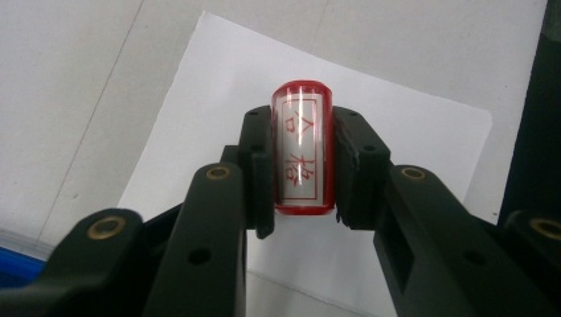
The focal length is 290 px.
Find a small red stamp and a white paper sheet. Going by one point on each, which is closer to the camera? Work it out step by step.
Small red stamp: at (302, 149), depth ≈ 9.9 cm
White paper sheet: at (410, 124), depth ≈ 13.7 cm
Comparison: 9.9 < 13.7
Answer: small red stamp
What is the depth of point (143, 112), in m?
0.138
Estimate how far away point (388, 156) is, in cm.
8.2
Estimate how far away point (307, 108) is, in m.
0.099
